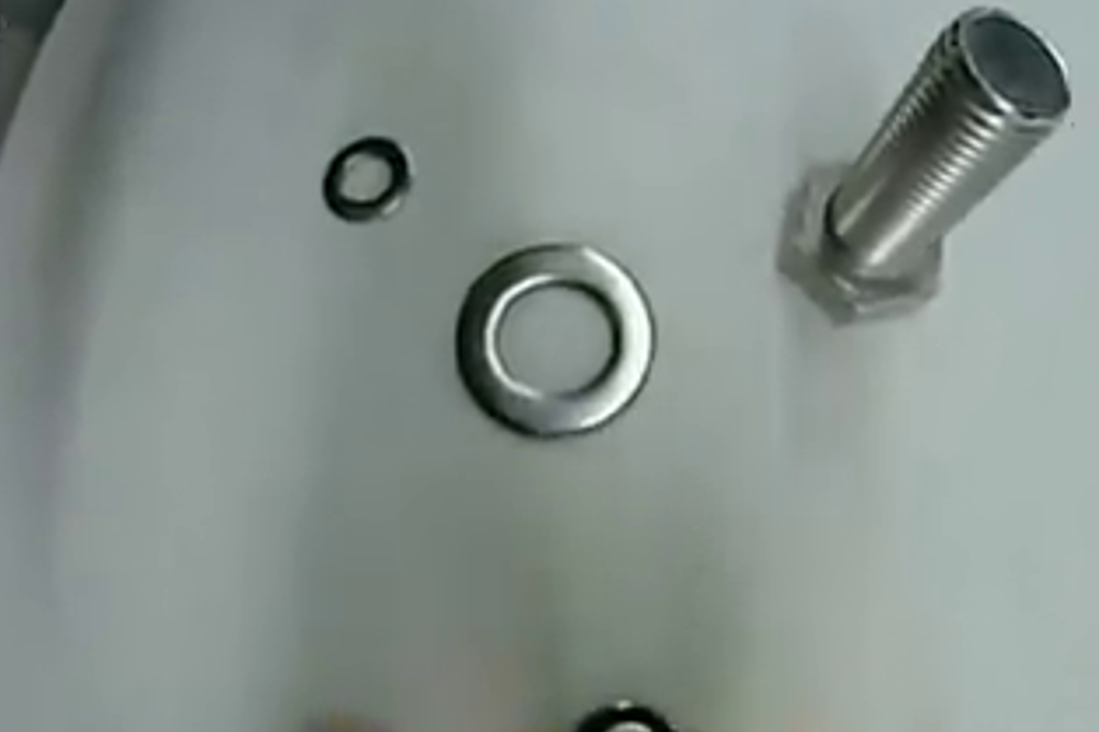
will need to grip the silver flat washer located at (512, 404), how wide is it 3.6 centimetres
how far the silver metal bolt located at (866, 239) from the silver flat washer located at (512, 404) 6.8 centimetres
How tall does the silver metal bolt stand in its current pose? 6.7 centimetres
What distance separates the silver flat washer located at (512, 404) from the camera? 13.2 centimetres
